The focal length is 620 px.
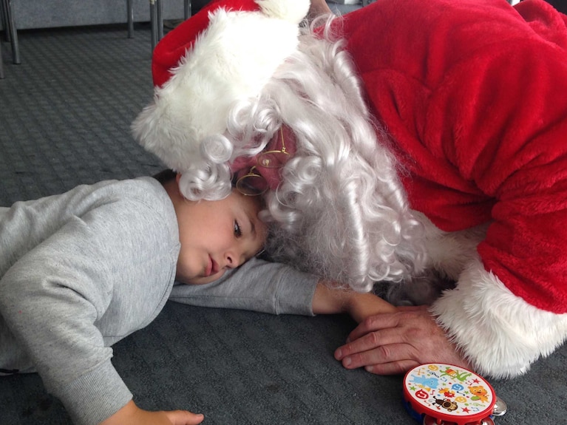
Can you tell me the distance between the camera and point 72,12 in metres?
2.40

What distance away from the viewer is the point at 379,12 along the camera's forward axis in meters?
0.91

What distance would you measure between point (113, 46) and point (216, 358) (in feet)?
5.88

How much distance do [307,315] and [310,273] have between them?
7 centimetres

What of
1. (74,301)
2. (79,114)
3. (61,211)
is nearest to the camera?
(74,301)

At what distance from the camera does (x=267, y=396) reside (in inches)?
30.8

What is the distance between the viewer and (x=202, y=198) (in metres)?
0.88

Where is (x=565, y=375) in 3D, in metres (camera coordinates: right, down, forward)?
(0.38, 0.22, 0.84)

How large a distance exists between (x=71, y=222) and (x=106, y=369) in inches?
7.4

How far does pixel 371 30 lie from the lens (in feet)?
2.96

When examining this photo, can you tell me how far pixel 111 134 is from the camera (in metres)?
1.55

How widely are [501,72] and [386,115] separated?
16 cm

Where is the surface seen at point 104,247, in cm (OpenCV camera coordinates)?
(-21, 4, 74)

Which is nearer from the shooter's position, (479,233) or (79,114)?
(479,233)

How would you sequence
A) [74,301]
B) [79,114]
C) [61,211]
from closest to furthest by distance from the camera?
[74,301] < [61,211] < [79,114]

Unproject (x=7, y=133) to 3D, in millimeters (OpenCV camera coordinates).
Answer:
(-667, -191, 1512)

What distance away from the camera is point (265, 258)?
1041mm

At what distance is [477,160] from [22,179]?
91cm

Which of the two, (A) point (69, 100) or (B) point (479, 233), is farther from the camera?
(A) point (69, 100)

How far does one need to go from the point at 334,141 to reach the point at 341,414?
1.15 feet

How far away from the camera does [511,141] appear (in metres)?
0.76

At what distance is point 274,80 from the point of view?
86cm

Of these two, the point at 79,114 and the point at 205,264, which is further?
the point at 79,114
